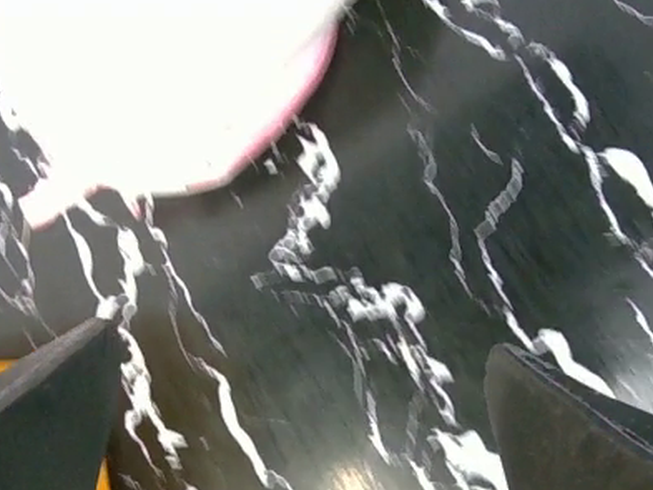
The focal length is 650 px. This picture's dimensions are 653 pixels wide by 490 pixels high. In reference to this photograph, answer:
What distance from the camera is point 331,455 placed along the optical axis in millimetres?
285

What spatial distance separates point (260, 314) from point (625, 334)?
152 mm

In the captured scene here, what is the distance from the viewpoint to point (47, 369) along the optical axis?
11.4 cm

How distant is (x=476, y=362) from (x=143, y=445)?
16.9 centimetres

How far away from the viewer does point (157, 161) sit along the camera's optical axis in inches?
10.77

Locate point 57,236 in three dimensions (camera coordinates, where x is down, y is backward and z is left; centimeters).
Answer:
(-0.4, -33.6, 14.1)

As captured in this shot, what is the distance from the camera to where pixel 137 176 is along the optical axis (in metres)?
0.275

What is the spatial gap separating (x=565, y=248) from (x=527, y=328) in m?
0.035

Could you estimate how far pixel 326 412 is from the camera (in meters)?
0.287

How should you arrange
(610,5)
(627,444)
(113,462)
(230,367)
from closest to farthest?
(627,444), (610,5), (230,367), (113,462)

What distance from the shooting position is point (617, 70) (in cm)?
25.2

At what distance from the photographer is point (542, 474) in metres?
0.114

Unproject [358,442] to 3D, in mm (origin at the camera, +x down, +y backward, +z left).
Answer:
(87, -282, -14)

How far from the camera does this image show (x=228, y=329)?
0.994 feet

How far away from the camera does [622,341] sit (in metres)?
0.249

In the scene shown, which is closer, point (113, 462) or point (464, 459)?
point (464, 459)

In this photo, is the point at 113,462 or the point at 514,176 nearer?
the point at 514,176

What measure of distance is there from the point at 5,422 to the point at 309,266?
20.1 cm

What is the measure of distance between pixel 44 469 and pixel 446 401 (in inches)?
7.59

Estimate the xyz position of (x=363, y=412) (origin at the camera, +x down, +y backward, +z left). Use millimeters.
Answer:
(73, -281, -16)

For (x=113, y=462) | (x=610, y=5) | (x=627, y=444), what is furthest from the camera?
(x=113, y=462)

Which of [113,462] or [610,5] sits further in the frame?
[113,462]
